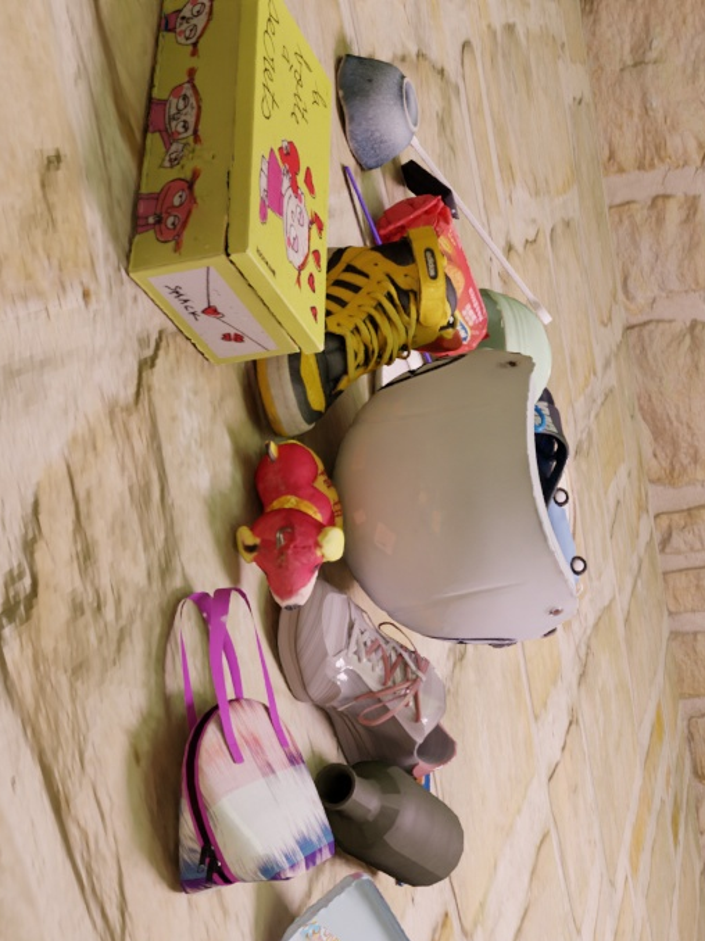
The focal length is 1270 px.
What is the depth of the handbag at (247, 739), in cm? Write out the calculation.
Edges: (239, 588), (243, 883)
Real size parallel to the image plane ≈ 17.3 cm
Apparent size = √((243 - 239)² + (883 - 588)²) = 295 px
Distance = focal length · real size / apparent size = 1270 · 17.3 / 295 = 74.5 cm
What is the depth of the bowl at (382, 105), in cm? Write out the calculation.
Edges: (361, 55), (378, 169)
Real size parallel to the image plane ≈ 10.6 cm
Apparent size = √((378 - 361)² + (169 - 55)²) = 115 px
Distance = focal length · real size / apparent size = 1270 · 10.6 / 115 = 117.1 cm
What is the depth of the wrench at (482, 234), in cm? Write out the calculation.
Edges: (410, 141), (548, 324)
Real size parallel to the image plane ≈ 23.3 cm
Apparent size = √((548 - 410)² + (324 - 141)²) = 229 px
Distance = focal length · real size / apparent size = 1270 · 23.3 / 229 = 129.2 cm
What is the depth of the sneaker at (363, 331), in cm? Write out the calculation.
Edges: (259, 395), (467, 275)
Real size parallel to the image plane ≈ 18.0 cm
Apparent size = √((467 - 259)² + (395 - 275)²) = 240 px
Distance = focal length · real size / apparent size = 1270 · 18.0 / 240 = 95.2 cm
